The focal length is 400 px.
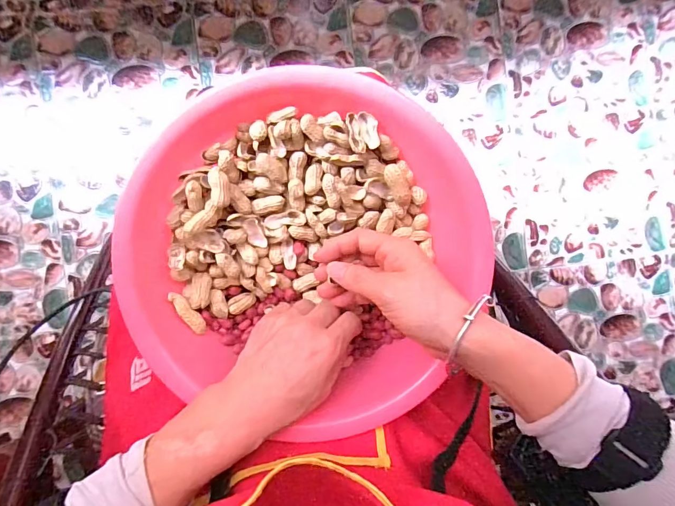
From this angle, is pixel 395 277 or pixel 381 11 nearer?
pixel 395 277

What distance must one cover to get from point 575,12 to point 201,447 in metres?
0.99

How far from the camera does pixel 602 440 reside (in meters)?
0.23

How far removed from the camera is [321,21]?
78.1 centimetres

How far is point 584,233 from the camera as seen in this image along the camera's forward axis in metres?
0.82

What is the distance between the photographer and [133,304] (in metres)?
0.29

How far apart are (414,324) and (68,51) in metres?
0.87

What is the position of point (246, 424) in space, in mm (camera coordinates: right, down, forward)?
(-59, 111, 258)

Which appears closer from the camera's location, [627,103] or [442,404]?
[442,404]

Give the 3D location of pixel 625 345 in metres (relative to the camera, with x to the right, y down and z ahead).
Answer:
(0.599, 0.193, 0.831)

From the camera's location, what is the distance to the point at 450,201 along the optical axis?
0.30 metres

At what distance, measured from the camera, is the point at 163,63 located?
77.7 centimetres

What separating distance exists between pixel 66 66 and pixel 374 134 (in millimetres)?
763

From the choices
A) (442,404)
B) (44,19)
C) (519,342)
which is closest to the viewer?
(519,342)

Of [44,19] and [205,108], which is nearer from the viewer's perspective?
[205,108]

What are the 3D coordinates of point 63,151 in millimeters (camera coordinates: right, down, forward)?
(-522, -193, 763)

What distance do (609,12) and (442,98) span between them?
38.1 centimetres

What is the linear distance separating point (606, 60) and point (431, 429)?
85.5 centimetres

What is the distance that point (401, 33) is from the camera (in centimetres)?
79.1

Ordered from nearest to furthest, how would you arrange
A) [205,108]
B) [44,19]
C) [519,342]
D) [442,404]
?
[519,342] < [205,108] < [442,404] < [44,19]

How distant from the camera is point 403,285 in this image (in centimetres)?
26.2

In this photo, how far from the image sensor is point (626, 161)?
820 mm

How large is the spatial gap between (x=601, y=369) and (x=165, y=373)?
2.890 feet
